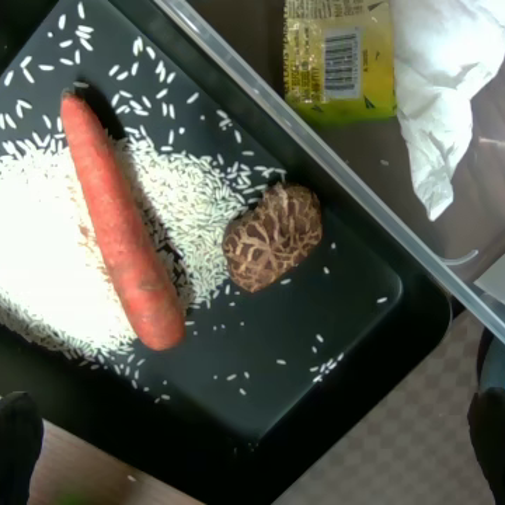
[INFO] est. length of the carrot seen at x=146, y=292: 13.2 cm
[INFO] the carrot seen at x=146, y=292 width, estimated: 2.2 cm
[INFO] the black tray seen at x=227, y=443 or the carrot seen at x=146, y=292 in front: the carrot
